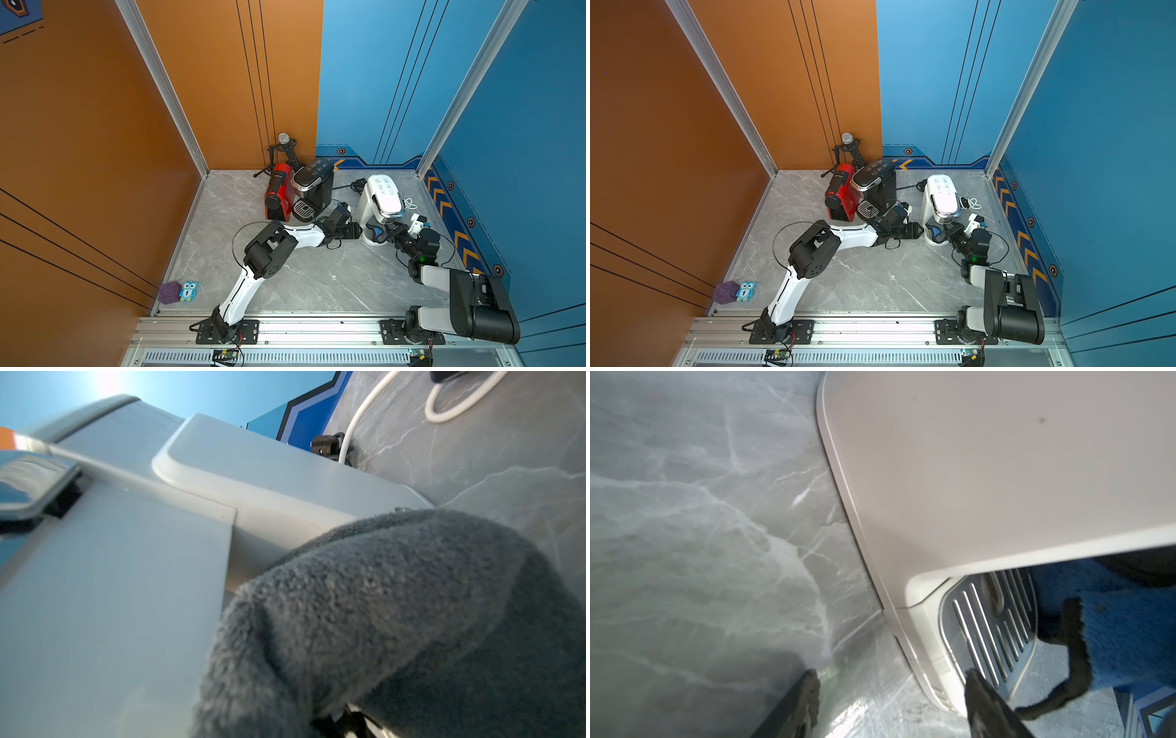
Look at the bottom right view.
Seen from the camera, pixel (754,411) lies at a depth of 103 mm.
The distance of pixel (847,712) from the drip tray at (985,629) is about 80 mm.
From the viewpoint of this photo, pixel (847,712) is 109 mm away.
The camera is separated from the drip tray at (985,629) by 132 mm.
In this photo, of pixel (869,546) and pixel (700,541), the more distant one is pixel (869,546).
Straight-line distance, pixel (650,401) to pixel (829,669): 112 mm.
